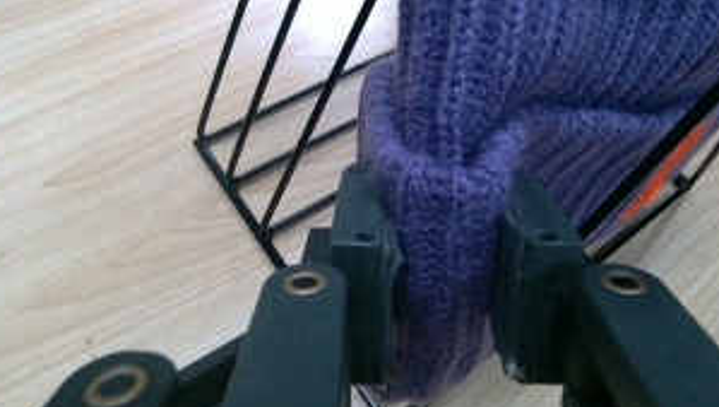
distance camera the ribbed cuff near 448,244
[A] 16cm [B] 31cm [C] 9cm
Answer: C
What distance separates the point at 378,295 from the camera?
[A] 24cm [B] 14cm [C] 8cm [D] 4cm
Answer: C
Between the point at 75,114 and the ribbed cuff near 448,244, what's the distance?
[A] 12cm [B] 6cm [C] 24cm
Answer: C
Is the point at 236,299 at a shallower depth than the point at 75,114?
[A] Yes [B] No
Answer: A
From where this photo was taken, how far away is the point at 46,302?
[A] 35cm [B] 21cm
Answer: B
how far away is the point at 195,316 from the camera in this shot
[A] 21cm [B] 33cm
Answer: A
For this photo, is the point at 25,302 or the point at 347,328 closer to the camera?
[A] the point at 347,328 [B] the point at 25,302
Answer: A
